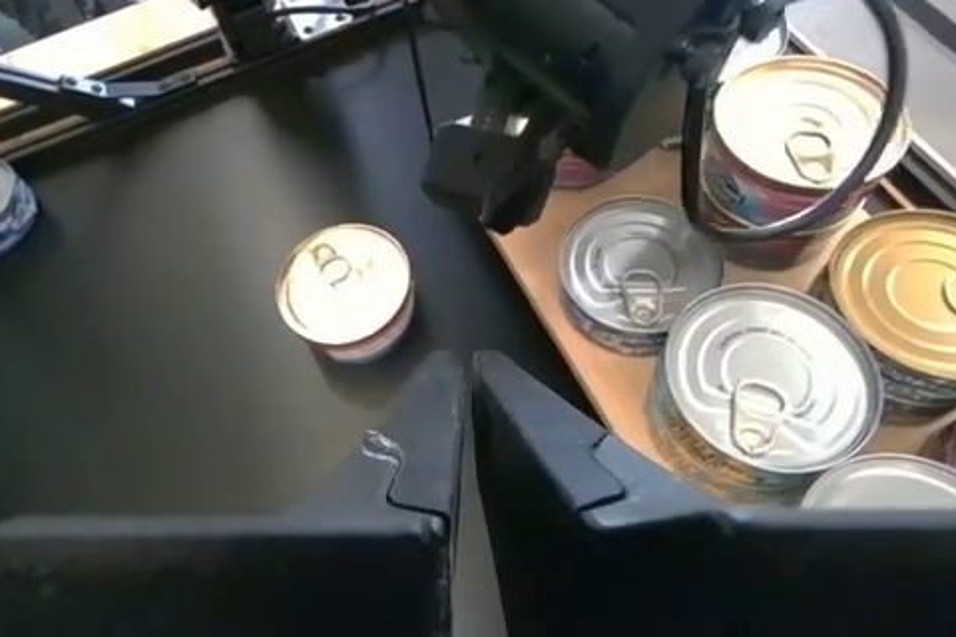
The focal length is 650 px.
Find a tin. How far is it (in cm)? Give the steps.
Position in the image: (345, 285)
Edge pixels: (312, 346), (387, 233)
Span in pixels = √((387 - 312)² + (346 - 233)²) = 136 px
Real span ≈ 8.8 cm
Distance = focal length × real span / span in pixels = 650 × 8.8 / 136 = 42.1 cm
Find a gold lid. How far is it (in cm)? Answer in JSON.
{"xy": [939, 285], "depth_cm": 29.2}
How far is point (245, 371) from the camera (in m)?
0.443
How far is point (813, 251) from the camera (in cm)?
34.9
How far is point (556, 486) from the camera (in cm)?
6.4
